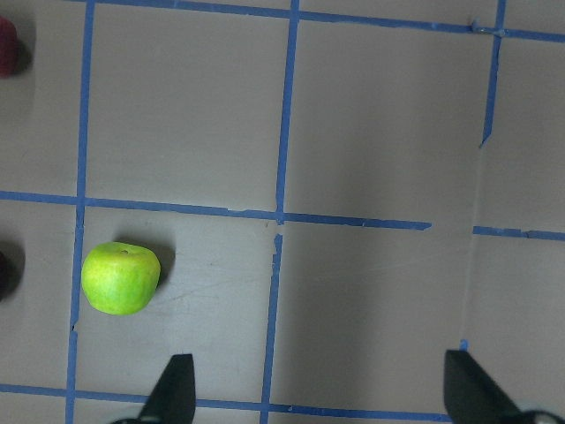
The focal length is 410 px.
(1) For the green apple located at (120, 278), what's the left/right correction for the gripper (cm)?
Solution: Estimate: 18.7cm to the left.
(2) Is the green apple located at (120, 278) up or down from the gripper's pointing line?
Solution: It's down.
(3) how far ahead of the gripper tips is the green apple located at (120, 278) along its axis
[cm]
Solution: About 26.6cm, forward only.
